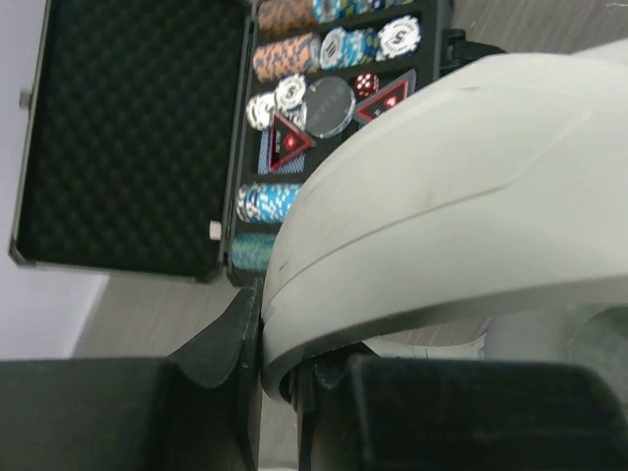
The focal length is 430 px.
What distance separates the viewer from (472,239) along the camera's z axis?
6.5cm

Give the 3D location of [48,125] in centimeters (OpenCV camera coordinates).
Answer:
(-27.2, -11.3, 41.4)

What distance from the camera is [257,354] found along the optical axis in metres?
0.104

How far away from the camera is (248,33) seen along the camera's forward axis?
47.6cm

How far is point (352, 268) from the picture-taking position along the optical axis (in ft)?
0.256

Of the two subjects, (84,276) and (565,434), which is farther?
(84,276)

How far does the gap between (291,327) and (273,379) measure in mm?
20

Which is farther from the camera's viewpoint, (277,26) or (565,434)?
(277,26)

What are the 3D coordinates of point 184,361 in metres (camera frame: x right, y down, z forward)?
(-0.023, 0.023, 0.075)

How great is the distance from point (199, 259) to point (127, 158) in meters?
0.135

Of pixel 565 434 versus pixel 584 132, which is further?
pixel 584 132

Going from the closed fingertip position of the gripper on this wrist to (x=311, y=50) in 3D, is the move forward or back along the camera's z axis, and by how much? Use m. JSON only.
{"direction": "forward", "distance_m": 0.276}

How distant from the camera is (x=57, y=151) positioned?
16.48 inches

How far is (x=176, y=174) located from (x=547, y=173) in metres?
0.444

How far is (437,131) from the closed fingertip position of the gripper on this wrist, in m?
0.088

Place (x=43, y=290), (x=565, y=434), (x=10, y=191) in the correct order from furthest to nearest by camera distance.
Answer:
1. (x=43, y=290)
2. (x=10, y=191)
3. (x=565, y=434)

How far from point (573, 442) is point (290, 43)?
0.452 meters

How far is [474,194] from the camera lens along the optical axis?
67 mm

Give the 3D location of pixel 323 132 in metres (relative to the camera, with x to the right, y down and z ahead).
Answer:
(0.008, -0.098, 0.409)

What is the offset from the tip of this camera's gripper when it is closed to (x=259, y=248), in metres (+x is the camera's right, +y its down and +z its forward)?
(-0.041, -0.006, 0.267)

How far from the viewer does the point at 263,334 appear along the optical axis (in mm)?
103

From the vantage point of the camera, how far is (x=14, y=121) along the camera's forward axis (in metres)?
0.459

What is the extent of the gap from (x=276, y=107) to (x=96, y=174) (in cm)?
20.3

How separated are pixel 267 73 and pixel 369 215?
1.345ft

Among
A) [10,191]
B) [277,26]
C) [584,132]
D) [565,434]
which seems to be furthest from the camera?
[10,191]

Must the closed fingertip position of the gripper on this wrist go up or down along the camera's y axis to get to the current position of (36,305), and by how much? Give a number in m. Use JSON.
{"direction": "down", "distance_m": 0.082}

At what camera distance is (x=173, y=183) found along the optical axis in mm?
461
